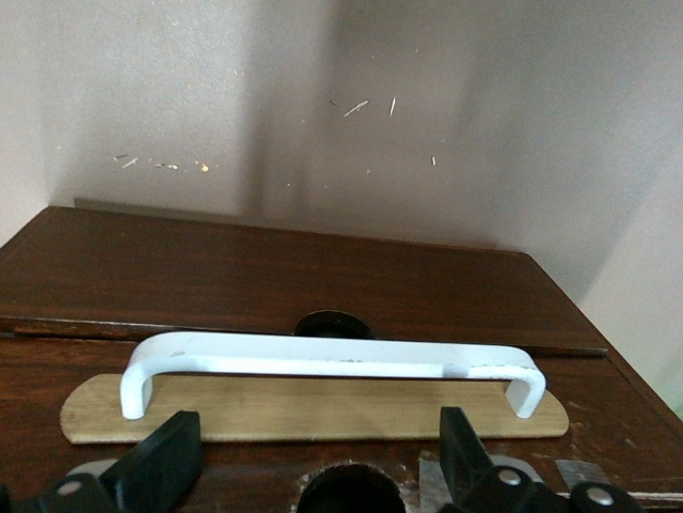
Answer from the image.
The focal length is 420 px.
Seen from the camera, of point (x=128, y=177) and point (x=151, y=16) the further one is point (x=128, y=177).
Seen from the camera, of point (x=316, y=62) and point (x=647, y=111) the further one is point (x=647, y=111).
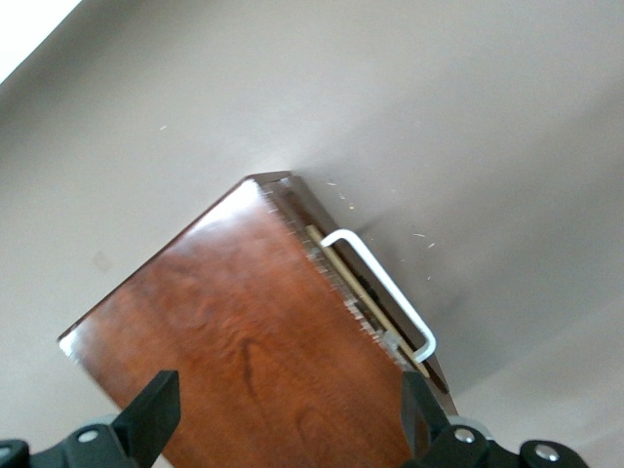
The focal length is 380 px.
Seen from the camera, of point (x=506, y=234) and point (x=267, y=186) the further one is point (x=506, y=234).
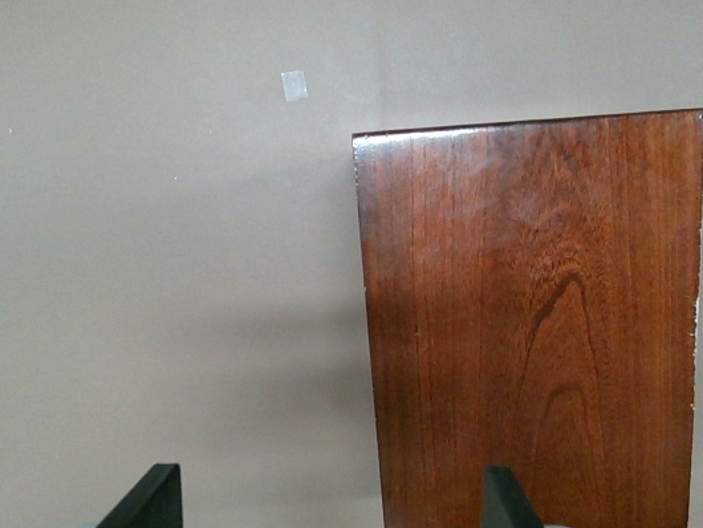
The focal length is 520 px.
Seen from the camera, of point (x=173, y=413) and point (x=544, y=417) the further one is point (x=173, y=413).
